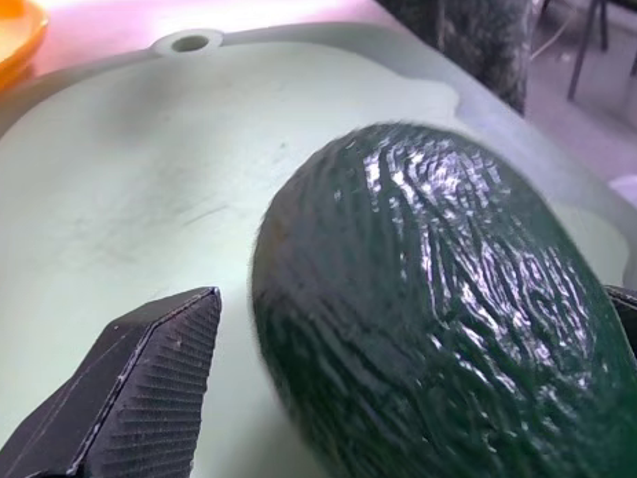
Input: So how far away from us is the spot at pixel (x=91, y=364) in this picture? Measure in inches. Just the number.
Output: 2.9
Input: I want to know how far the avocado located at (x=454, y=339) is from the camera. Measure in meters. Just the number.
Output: 0.065
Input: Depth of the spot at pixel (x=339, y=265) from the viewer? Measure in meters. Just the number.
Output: 0.077
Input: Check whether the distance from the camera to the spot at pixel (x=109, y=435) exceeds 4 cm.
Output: yep
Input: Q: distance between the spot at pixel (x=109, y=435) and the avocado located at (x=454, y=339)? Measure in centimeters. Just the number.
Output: 4.3
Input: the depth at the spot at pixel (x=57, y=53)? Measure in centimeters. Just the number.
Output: 29.7
